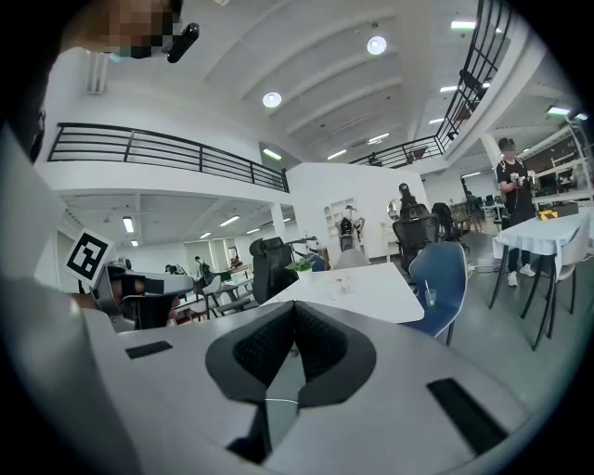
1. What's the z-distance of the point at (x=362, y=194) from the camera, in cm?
350.7 centimeters from the camera.
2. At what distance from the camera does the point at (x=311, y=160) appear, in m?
I'd say 6.870 meters.
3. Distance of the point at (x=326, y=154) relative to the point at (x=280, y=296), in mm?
Looks like 8244 millimeters.
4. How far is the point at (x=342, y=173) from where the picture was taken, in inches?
148.4 inches from the camera.
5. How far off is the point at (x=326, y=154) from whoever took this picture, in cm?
It's about 718.0 centimeters away.
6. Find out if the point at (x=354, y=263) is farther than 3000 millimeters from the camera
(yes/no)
No.
